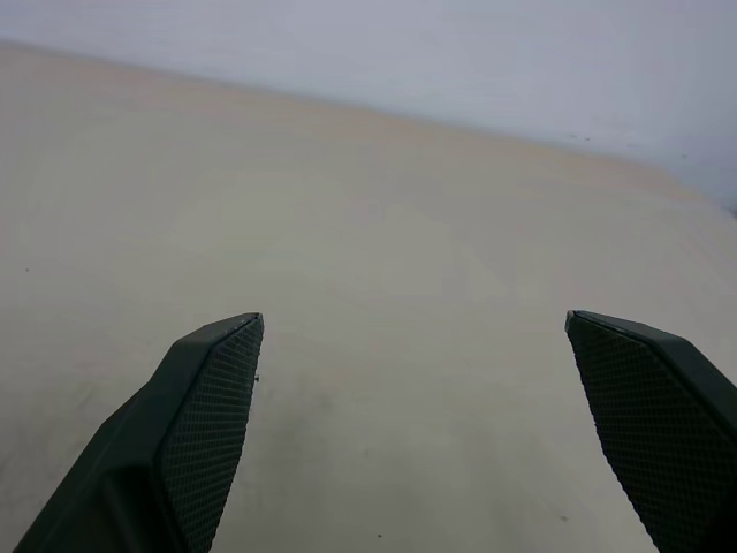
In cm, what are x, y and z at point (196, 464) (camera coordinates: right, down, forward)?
(-2.5, 2.8, 6.8)

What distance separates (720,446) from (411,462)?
0.109 metres

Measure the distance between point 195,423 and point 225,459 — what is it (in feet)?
0.049

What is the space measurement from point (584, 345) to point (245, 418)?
0.237ft

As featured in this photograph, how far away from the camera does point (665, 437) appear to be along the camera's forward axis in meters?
0.072

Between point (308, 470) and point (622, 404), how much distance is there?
0.101m

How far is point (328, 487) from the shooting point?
0.146 m

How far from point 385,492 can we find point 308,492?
2.5 cm

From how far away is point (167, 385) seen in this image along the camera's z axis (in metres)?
0.068

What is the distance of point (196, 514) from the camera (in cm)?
6.7

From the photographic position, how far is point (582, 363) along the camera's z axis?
9.7 centimetres

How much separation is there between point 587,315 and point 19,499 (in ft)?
0.551

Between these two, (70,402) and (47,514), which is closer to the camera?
(47,514)

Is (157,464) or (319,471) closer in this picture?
(157,464)

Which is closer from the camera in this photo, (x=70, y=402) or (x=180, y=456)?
(x=180, y=456)

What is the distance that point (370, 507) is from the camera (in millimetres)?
143

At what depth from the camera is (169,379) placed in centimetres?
7.0

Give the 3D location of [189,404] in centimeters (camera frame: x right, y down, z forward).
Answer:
(-2.5, 1.9, 6.6)

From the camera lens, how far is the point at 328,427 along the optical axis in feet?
0.538

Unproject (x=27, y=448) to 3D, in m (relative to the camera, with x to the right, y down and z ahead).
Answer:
(-0.111, 0.057, 0.148)

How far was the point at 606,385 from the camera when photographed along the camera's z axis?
8.8 centimetres

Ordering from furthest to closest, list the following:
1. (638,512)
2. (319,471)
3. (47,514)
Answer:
(319,471) > (638,512) > (47,514)

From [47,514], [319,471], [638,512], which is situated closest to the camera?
[47,514]
